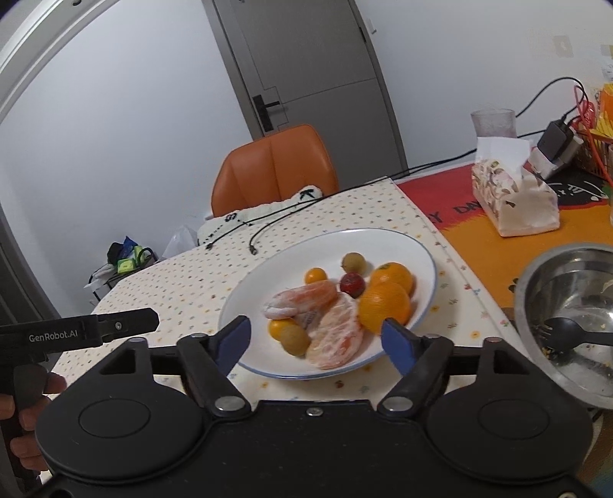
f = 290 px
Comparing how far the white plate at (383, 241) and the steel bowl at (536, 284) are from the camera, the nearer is the steel bowl.
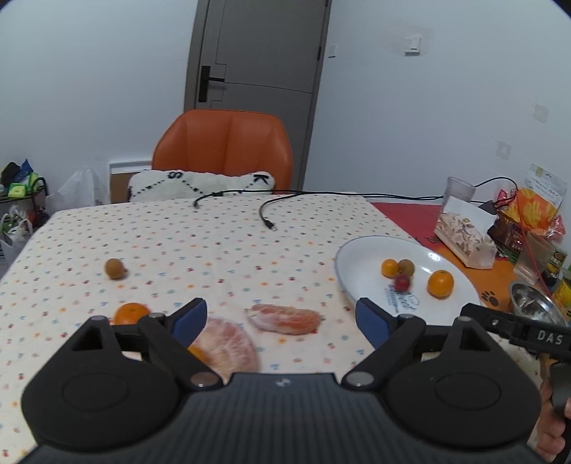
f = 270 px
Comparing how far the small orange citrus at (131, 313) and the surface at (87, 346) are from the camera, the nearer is the surface at (87, 346).
